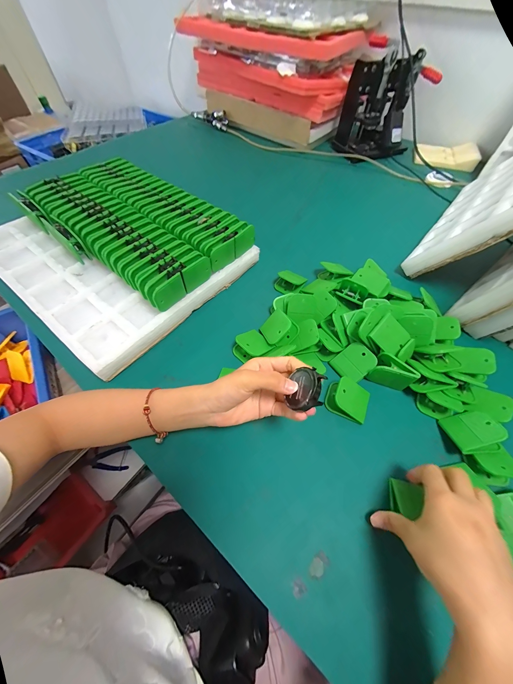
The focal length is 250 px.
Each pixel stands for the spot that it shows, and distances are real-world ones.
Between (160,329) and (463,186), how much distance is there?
85.6 centimetres

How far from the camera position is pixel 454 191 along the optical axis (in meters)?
0.670

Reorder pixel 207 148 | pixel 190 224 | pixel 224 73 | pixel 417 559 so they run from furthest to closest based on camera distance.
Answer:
pixel 207 148
pixel 224 73
pixel 190 224
pixel 417 559

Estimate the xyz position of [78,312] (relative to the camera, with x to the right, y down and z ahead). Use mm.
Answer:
(-283, -46, 395)

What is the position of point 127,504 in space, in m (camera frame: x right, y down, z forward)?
(-0.421, 0.530, 0.811)

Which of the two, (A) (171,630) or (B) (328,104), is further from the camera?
(B) (328,104)

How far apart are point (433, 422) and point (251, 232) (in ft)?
1.364

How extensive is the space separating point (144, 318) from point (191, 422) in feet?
0.726

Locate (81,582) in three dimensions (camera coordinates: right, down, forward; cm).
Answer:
(-17.2, 23.5, 24.4)

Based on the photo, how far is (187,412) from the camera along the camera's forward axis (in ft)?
0.915

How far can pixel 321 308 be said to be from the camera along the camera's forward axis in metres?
0.405

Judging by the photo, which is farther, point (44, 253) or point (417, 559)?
point (44, 253)

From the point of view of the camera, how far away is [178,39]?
0.729 metres

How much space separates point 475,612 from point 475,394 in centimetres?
26.3

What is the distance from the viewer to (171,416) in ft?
0.930

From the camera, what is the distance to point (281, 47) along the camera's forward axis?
659 millimetres

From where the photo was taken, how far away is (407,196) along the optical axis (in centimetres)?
65.3

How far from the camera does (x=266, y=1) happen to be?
69.6 centimetres

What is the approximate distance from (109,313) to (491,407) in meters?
0.564

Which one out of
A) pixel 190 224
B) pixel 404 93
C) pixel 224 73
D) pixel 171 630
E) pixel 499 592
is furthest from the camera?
pixel 224 73

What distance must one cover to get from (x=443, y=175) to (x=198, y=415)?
91.3 cm

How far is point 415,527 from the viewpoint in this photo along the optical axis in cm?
22.4

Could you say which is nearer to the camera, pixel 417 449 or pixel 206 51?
pixel 417 449
